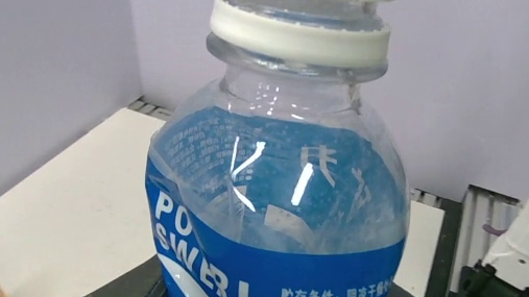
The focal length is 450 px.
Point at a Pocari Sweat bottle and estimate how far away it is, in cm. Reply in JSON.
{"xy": [278, 191], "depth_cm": 6.9}
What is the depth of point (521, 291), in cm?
49.6
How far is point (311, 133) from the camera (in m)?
0.075
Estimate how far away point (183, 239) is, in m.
0.077
